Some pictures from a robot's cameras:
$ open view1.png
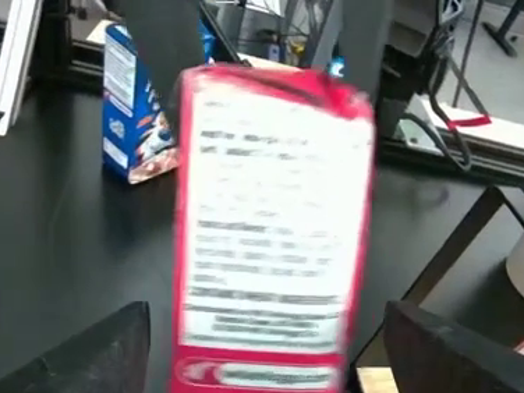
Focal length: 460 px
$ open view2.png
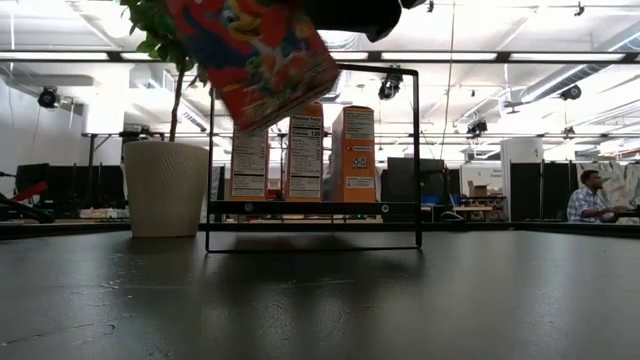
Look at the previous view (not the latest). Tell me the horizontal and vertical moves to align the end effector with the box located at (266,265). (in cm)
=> 0.4 cm to the left, 2.0 cm up.
